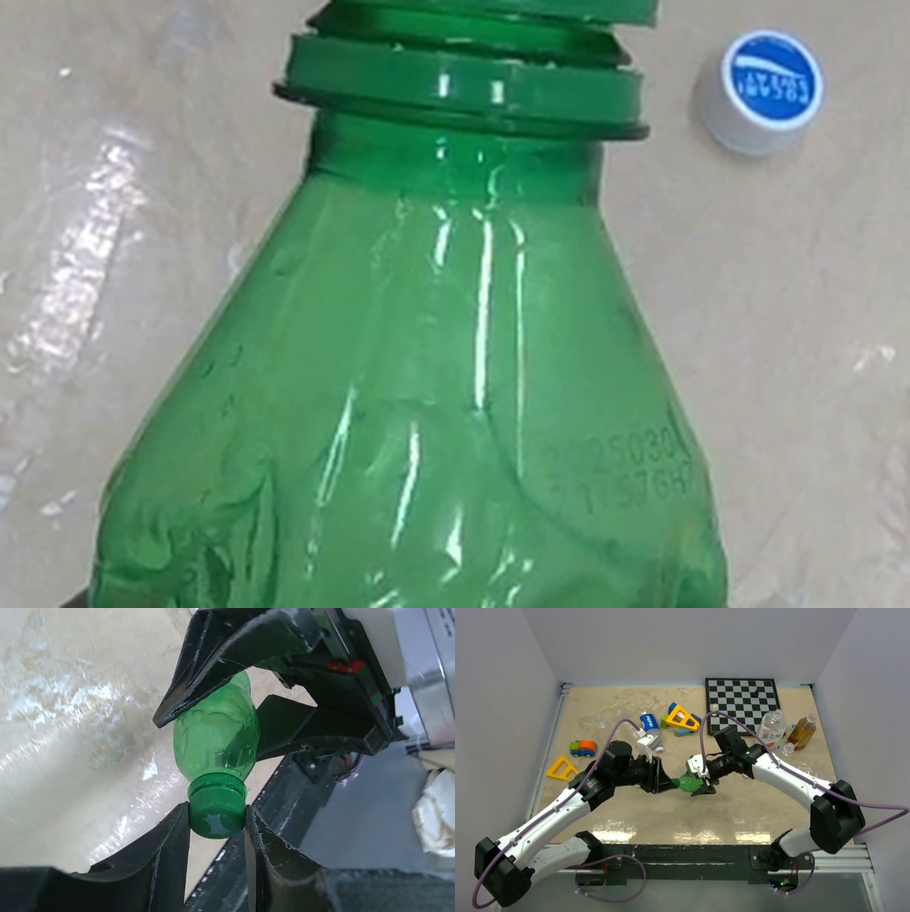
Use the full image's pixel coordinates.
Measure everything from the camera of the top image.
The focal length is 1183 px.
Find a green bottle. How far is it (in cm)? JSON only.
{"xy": [402, 567], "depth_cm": 9.2}
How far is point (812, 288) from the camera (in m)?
0.32
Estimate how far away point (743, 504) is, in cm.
30.4
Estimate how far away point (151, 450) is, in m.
0.10
